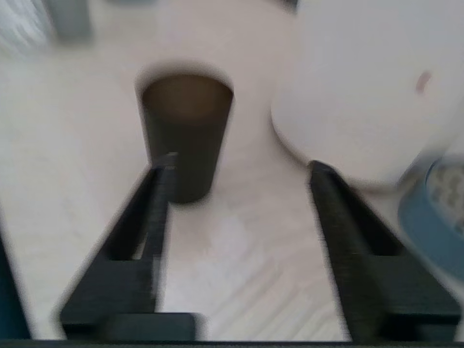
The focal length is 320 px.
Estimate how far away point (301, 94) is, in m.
0.34
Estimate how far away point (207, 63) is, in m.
0.56
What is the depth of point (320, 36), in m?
0.29
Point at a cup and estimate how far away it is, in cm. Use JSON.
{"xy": [186, 135], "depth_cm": 25.0}
